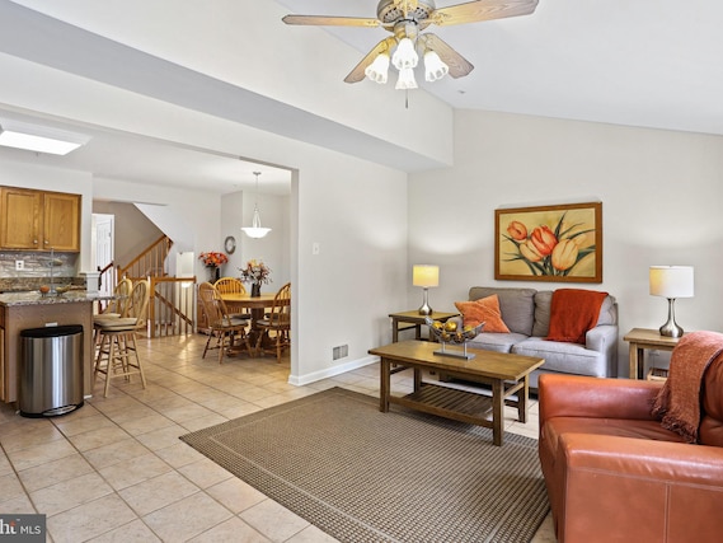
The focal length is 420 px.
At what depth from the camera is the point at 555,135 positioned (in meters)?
4.46

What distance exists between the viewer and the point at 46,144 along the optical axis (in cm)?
397

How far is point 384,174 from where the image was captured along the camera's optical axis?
208 inches

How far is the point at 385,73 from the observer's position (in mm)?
2444

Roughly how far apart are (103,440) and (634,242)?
4.73 m

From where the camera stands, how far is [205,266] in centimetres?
753

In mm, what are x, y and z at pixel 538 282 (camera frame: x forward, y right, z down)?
(4630, 1938, 124)

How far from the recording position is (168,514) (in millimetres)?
2045

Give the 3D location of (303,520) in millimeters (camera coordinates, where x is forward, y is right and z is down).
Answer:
(2001, -276, 1175)

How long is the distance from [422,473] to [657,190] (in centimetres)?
342

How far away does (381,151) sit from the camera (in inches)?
179

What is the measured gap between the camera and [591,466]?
4.83 feet

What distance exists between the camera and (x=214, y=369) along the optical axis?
4.83m

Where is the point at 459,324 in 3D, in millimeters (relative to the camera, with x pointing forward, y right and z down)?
(3289, 762, 414)

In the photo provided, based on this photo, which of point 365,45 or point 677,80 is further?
point 365,45

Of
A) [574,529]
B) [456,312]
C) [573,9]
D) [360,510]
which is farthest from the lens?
[456,312]

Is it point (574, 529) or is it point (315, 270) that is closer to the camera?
point (574, 529)

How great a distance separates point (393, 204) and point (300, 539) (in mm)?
4165

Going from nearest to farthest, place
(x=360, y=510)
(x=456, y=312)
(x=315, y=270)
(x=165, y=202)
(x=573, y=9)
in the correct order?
1. (x=360, y=510)
2. (x=573, y=9)
3. (x=315, y=270)
4. (x=456, y=312)
5. (x=165, y=202)

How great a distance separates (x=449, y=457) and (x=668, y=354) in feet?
8.47

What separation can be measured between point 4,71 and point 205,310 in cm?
330

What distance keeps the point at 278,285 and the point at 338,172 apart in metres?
3.89

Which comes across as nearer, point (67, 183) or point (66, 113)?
point (66, 113)
